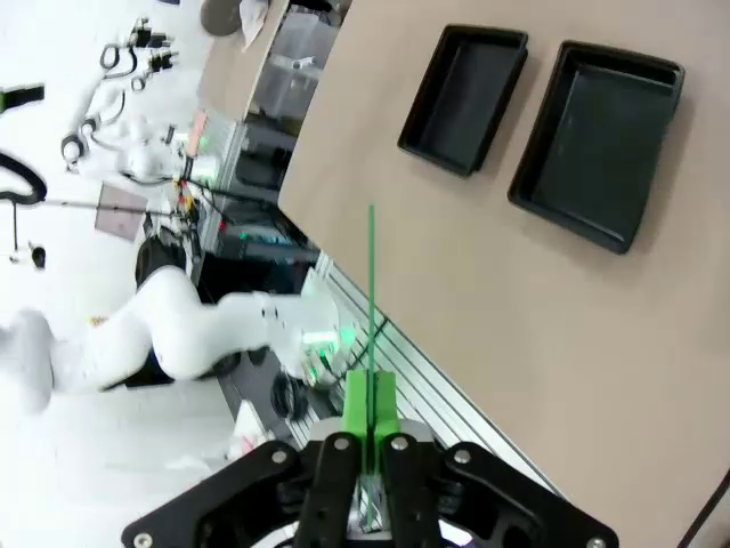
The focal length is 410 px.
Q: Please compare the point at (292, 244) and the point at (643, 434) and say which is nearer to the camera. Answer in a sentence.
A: It looks like the point at (643, 434) is nearer.
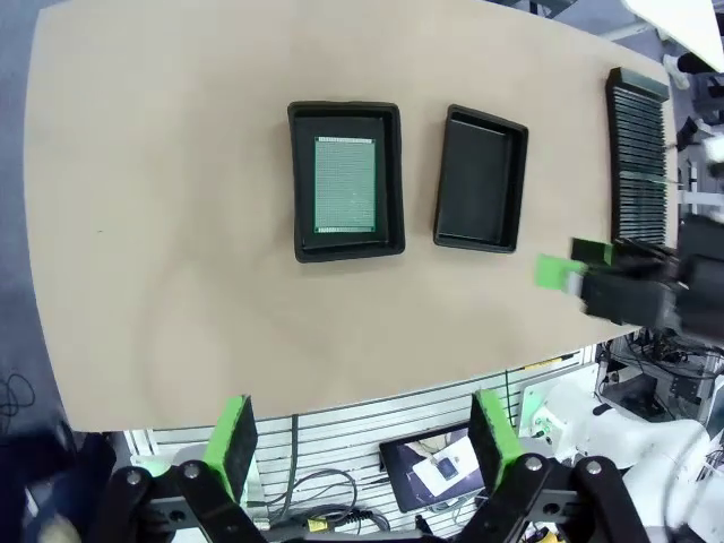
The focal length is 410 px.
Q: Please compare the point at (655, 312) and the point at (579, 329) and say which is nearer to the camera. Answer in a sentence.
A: It looks like the point at (655, 312) is nearer.
